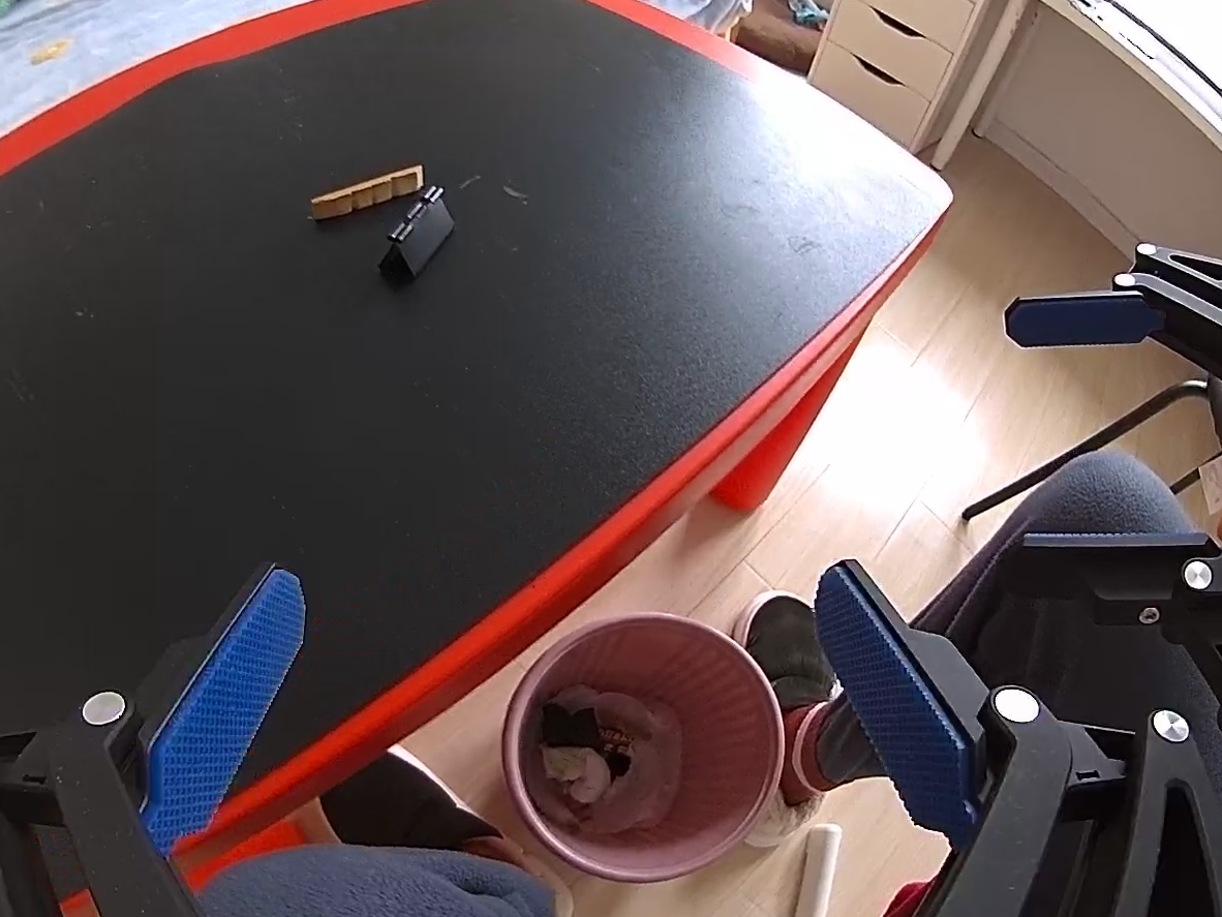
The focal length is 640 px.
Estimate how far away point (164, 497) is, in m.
0.20
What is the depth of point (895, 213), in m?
0.35
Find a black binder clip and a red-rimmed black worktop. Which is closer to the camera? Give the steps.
Black binder clip: pixel (415, 242), depth: about 26.7 cm
Red-rimmed black worktop: pixel (305, 360), depth: about 24.2 cm
Comparison: 24.2 < 26.7
Closer: red-rimmed black worktop
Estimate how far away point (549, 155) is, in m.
0.34
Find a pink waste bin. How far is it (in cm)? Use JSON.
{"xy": [641, 743], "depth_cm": 55.9}
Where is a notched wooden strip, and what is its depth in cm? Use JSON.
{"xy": [367, 194], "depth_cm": 29.4}
